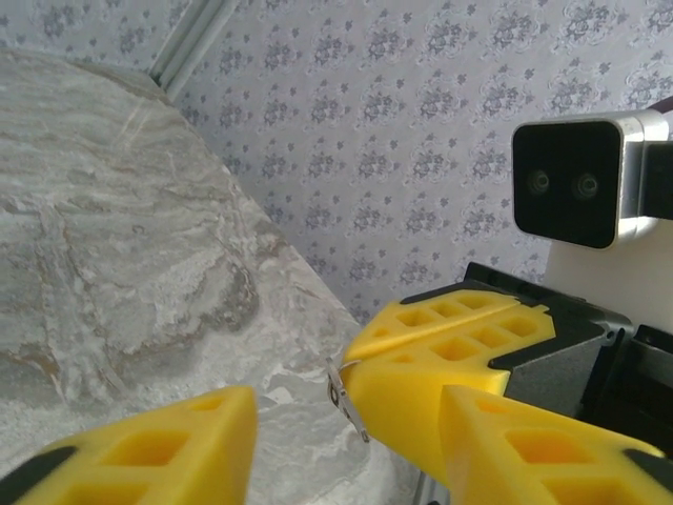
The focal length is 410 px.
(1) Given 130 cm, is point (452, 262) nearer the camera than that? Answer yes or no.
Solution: Yes
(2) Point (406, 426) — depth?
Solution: Point (406, 426) sits about 10.3 cm away.
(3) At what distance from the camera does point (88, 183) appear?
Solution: 43.2 cm, roughly.
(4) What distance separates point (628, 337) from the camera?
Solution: It's about 12.4 cm away.
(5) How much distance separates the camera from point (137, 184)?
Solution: 48.4 cm or so.
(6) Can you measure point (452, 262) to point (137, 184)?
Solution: Straight line: 45.4 cm.
